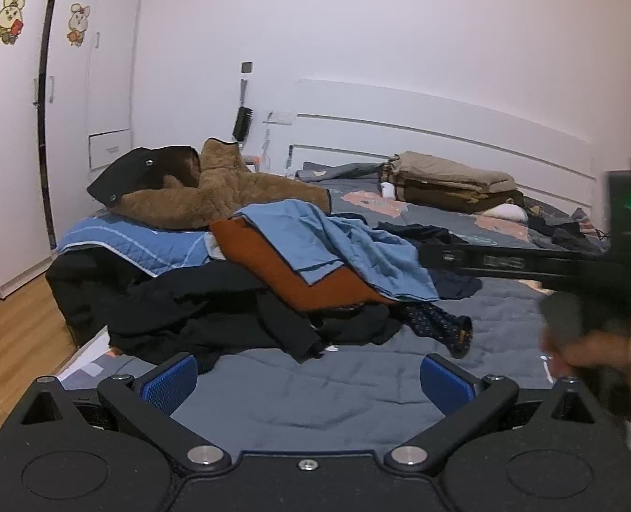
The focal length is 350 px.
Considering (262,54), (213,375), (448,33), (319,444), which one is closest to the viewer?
(319,444)

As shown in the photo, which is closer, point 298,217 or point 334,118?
point 298,217

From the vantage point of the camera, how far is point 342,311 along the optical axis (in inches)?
20.47

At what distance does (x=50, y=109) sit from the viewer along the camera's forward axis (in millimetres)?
1183

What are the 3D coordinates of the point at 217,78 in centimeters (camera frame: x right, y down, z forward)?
(-54.8, -101.5, 173.0)

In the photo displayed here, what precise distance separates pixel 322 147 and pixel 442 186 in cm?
65.3

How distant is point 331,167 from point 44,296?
1.55 meters

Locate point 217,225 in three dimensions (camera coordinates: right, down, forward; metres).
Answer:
(-0.163, -0.052, 0.564)

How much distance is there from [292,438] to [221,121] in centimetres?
183.9

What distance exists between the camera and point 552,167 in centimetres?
149.8

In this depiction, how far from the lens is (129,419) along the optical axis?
0.219 ft

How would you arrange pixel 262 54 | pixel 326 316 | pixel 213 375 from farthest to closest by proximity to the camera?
pixel 262 54, pixel 326 316, pixel 213 375

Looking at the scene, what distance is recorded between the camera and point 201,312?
1.581ft

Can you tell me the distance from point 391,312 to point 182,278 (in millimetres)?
345

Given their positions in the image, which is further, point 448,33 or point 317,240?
point 448,33

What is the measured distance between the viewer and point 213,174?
33.89 inches

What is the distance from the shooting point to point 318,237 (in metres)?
0.59

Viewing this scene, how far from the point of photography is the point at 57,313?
115.0 cm

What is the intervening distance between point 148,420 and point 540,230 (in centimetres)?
159.4

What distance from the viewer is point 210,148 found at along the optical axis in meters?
0.94

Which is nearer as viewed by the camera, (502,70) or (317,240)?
(317,240)

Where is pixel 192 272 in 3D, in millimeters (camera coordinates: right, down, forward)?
(-191, 25, 518)

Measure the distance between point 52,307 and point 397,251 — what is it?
1.43 meters
